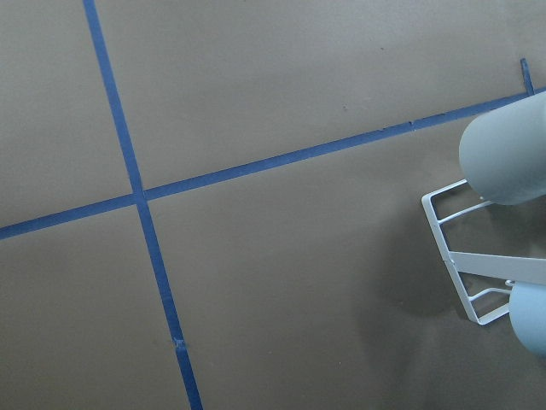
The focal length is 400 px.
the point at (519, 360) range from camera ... 386 mm
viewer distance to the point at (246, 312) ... 360 mm
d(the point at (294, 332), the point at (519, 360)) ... 226 mm
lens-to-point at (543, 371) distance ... 388 mm
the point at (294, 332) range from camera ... 364 mm
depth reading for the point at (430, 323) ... 379 mm
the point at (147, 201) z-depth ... 358 mm
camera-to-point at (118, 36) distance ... 364 mm
